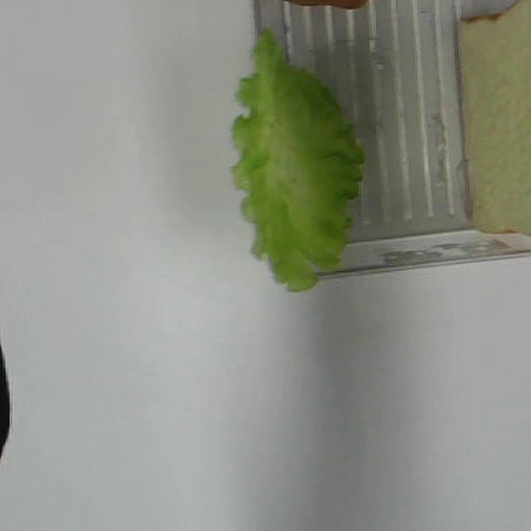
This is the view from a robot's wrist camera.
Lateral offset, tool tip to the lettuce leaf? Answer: Right 1.3 centimetres.
